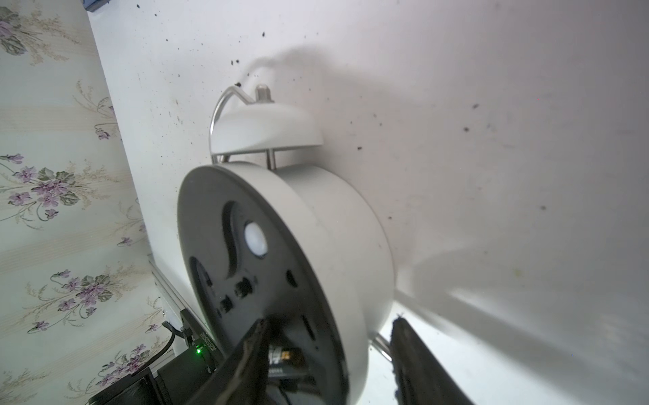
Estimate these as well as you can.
The battery near (284, 355) is positioned to the gripper's left.
